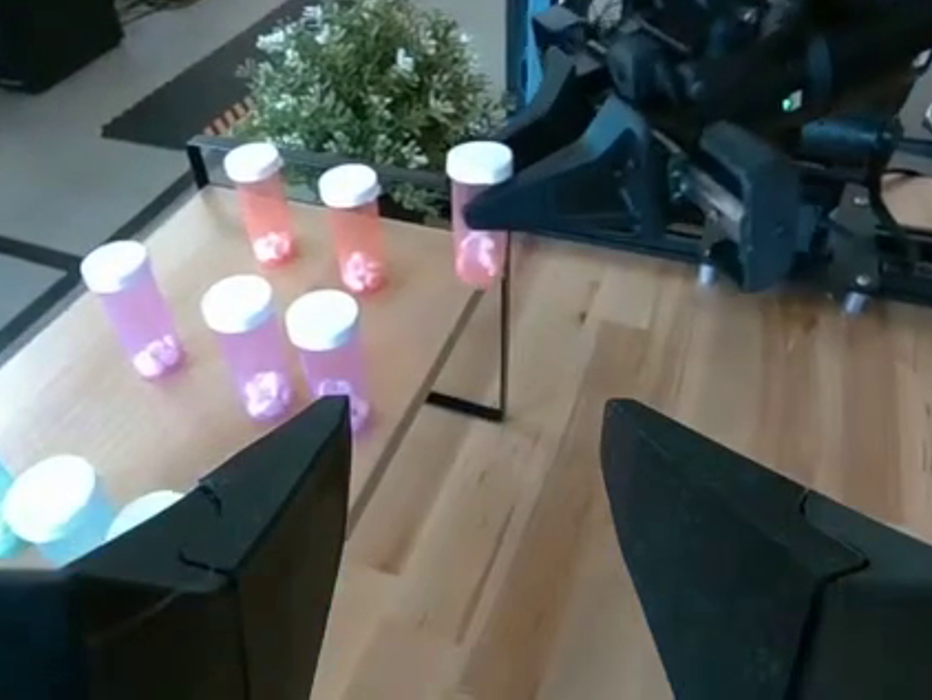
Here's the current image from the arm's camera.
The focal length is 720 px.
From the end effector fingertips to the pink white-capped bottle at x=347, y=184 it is 9.4 in.
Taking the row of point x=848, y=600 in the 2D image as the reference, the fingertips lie above it.
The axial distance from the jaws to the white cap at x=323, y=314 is 6.0 in.
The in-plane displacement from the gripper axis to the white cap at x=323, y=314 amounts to 1.9 in left and 1.5 in down.
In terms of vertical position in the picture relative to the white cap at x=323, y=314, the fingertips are further down.
